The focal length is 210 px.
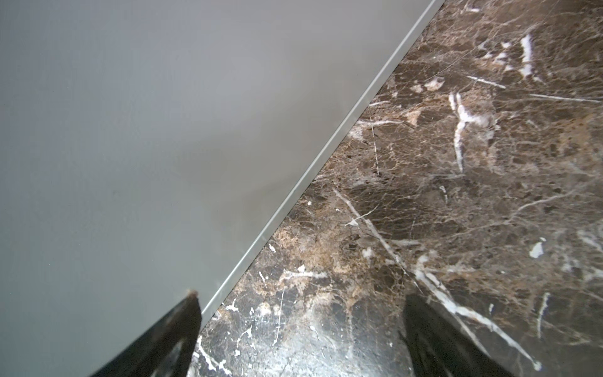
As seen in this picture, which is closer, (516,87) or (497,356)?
(497,356)

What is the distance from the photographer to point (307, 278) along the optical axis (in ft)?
0.635

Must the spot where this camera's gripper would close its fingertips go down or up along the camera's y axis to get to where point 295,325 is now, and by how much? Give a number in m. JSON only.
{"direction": "down", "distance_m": 0.064}

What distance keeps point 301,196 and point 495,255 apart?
159 mm

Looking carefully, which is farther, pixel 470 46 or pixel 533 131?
pixel 470 46

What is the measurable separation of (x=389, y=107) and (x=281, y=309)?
0.209m

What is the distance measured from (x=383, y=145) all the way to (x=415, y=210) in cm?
6.3

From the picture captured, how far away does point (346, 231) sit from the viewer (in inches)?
7.59

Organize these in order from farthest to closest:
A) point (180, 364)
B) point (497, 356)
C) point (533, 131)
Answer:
point (533, 131), point (497, 356), point (180, 364)

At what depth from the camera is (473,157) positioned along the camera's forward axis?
175 mm

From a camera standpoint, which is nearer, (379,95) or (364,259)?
(364,259)

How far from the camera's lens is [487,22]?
200 millimetres

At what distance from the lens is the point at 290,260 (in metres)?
0.203

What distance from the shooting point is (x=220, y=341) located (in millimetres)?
205

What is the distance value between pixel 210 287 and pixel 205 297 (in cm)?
1.1

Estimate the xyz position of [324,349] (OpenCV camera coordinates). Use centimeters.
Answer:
(1.9, 12.6, 17.4)

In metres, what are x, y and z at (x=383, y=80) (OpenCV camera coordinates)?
(0.085, -0.102, 0.217)

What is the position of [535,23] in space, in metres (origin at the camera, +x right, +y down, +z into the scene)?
(0.206, -0.135, 0.186)

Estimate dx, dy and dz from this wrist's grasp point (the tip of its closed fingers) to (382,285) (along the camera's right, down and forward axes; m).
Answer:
(0.067, 0.025, 0.078)

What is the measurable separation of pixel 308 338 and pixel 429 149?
7.34 inches

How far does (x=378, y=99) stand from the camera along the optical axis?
0.215 m

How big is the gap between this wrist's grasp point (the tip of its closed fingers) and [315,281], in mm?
101

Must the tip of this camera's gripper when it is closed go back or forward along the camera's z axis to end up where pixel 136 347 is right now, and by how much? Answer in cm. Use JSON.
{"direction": "back", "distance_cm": 2.9}

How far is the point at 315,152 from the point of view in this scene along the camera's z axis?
0.719 feet

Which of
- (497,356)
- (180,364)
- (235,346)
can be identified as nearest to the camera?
(180,364)

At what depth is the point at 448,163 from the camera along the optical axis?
18.0 centimetres

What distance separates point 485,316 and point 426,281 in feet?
0.128
